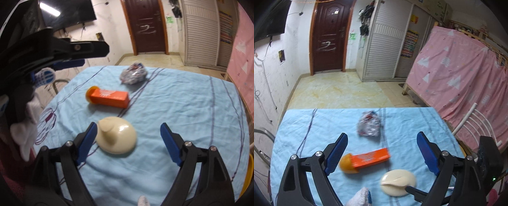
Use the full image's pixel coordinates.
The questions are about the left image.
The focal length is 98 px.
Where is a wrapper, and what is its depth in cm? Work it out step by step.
Position in the image: (133, 75)
Edge pixels: (121, 82), (145, 67)
Size in pixels = sqrt((145 - 121)^2 + (82 - 67)^2) = 28 px
True size ≈ 7.2 cm
Depth = focal length * true size / size in pixels = 98 * 7.2 / 28 = 25.2 cm
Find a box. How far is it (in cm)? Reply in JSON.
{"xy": [111, 97], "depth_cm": 18.7}
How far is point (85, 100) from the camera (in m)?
0.240
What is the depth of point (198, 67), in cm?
150.4
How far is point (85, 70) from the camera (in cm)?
39.1
